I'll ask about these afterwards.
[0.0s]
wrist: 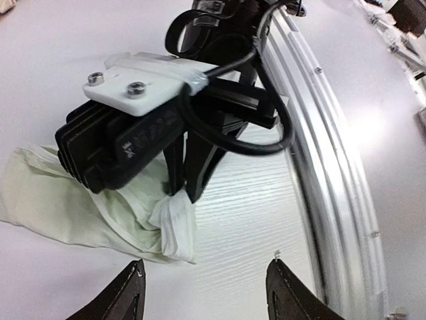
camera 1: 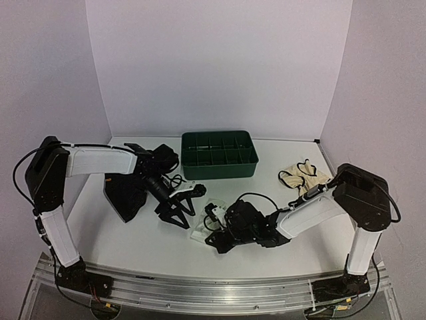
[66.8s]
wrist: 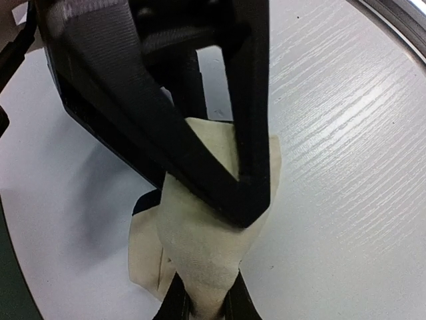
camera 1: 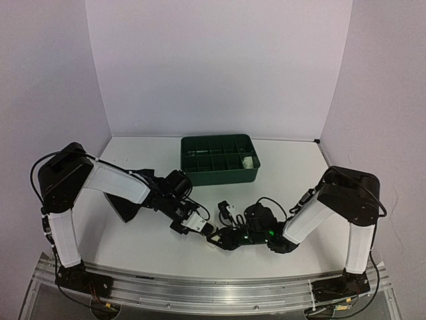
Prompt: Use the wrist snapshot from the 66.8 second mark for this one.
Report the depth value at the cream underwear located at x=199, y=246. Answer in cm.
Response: It's about 6.8 cm away.

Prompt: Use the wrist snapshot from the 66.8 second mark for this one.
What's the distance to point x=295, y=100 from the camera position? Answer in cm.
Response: That's 10.5 cm.

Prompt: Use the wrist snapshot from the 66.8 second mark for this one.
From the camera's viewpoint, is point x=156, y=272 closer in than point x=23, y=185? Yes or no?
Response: yes

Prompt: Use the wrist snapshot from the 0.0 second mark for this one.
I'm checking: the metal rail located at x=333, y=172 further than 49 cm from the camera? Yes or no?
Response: no

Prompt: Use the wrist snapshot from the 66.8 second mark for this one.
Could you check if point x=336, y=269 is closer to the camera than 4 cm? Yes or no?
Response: no

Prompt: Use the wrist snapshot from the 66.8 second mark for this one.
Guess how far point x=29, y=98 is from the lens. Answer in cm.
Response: It's roughly 21.2 cm from the lens.

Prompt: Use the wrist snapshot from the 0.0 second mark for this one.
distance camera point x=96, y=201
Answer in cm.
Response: Close to 17.9 cm.

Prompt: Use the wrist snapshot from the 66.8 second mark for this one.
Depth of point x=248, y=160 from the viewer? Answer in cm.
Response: Its depth is about 6.9 cm.

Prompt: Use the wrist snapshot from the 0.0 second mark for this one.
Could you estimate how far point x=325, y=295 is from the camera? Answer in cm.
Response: Its depth is about 20.1 cm.

